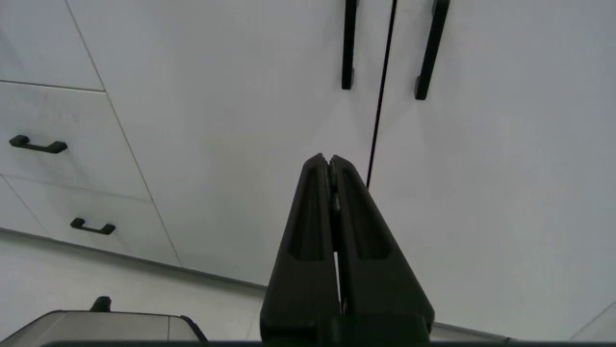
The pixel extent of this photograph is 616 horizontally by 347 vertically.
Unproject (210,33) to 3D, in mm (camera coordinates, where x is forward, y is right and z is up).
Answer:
(374, -116, 171)

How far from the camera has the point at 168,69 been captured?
415 mm

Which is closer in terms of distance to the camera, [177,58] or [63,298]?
[177,58]

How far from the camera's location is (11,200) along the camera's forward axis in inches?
28.86

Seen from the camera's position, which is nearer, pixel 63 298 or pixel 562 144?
pixel 562 144

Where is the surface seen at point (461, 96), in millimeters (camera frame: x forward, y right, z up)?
(345, 174, 87)

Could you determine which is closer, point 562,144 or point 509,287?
point 562,144

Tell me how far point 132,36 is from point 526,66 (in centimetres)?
46.0

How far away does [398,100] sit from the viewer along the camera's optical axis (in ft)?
1.20

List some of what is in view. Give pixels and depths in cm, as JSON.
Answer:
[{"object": "white cabinet doors", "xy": [241, 115], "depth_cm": 43.9}]

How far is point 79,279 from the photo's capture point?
2.717 feet

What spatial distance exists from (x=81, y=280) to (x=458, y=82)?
0.98 metres

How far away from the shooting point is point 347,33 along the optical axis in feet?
1.04

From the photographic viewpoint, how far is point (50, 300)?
78.9 cm

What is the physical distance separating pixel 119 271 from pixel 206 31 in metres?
0.75

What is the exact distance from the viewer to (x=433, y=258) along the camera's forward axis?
1.705 ft

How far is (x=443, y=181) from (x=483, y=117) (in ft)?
0.34

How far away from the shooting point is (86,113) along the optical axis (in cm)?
49.7
